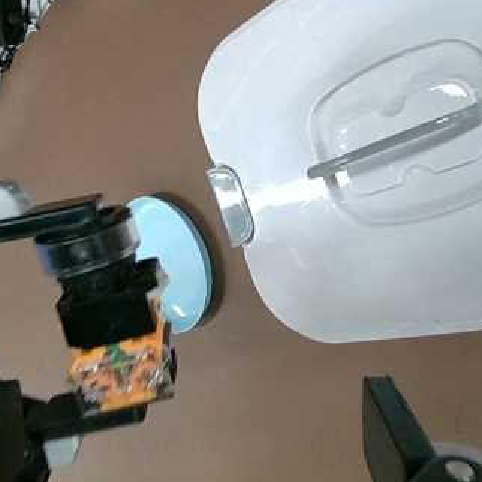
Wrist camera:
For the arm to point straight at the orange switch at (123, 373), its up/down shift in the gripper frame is 20 millimetres down.
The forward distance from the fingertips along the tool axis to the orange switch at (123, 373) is 53 millimetres.
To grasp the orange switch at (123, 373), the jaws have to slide left.
